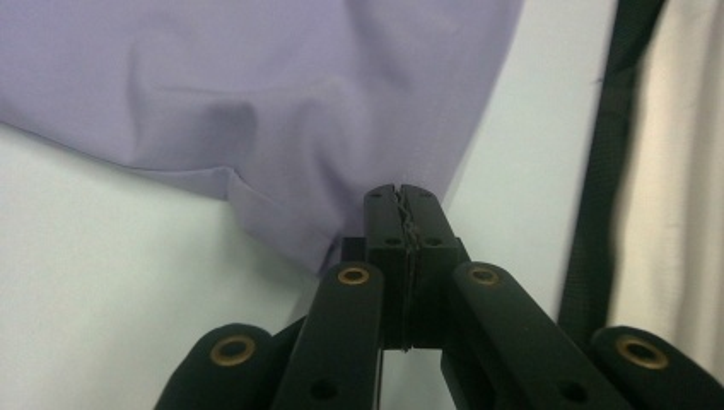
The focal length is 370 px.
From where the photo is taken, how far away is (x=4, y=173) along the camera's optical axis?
4.92 inches

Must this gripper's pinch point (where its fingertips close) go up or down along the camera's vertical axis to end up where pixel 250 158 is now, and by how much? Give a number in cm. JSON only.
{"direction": "up", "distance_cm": 2.2}

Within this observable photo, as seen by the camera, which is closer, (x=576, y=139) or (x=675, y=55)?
(x=576, y=139)

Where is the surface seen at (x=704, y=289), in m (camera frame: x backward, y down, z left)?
(-0.136, 0.031, -0.127)

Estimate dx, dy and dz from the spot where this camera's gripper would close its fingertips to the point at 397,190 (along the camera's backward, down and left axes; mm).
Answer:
(0, -12, -1)

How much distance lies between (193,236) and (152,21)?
0.087 m

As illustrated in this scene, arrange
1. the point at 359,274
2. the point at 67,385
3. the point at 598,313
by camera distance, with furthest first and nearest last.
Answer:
the point at 598,313 → the point at 67,385 → the point at 359,274

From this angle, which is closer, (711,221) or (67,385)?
(67,385)

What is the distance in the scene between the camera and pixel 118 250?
11.5 cm

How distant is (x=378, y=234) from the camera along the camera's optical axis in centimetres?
8.1

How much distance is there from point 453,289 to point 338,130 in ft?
0.219

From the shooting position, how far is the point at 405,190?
0.333 ft

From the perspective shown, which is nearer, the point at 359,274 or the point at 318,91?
the point at 359,274

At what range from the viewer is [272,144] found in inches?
4.42

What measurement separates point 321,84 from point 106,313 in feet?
0.315

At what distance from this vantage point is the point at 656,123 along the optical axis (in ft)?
0.545

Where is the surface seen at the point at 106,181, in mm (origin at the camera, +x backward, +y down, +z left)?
(-124, -8, 86)

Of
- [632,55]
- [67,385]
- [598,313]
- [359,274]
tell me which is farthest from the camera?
[632,55]

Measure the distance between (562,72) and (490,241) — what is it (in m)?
0.087

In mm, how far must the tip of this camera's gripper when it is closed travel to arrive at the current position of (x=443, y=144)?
35

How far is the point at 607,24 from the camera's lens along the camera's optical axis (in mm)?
170

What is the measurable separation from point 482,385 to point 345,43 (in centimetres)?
12.5

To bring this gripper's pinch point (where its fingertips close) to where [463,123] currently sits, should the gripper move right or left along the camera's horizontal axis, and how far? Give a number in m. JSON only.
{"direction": "right", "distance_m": 0.027}

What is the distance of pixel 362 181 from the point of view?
0.113 meters

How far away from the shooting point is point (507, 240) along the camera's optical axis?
4.86 inches

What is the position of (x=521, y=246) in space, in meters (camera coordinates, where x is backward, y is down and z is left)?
(-0.123, 0.014, -0.053)
